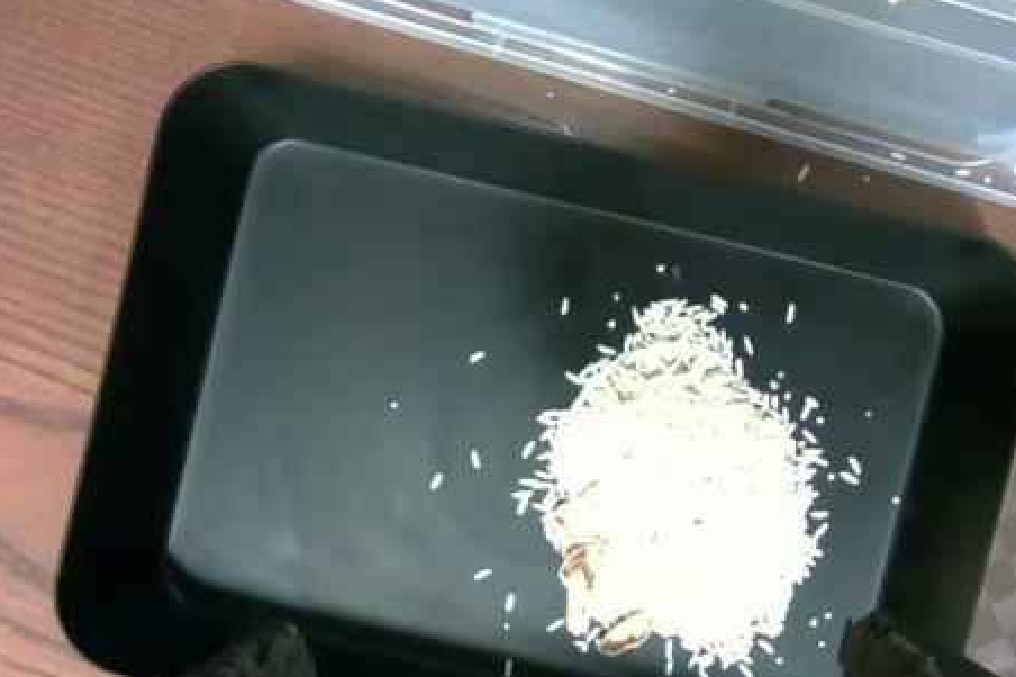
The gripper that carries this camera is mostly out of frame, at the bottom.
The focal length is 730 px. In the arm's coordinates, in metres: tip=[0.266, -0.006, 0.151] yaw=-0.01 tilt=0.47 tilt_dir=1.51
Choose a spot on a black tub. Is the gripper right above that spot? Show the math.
Black tub: pixel (376, 235)
Spot straight below the gripper: (553, 499)
Gap right in the picture ≈ -0.062 m
Gap up in the picture ≈ 0.090 m
Picture right, in the arm's axes = (cos(yaw), sin(yaw)) = (cos(-0.01), sin(-0.01)) = (1.000, -0.010)
Picture up, in the arm's axes = (-sin(yaw), cos(yaw)) = (0.010, 1.000)
Move = gap right · picture right + gap up · picture up = -0.062 · (1.000, -0.010) + 0.090 · (0.010, 1.000) = (-0.061, 0.091) m
New position = tip + move = (0.266, -0.006) + (-0.061, 0.091) = (0.205, 0.085) m
Distance to move = √((-0.061)² + 0.091²) = 0.110 m
Lined up (within 0.02 m)? 0.110 ≥ 0.02, so no
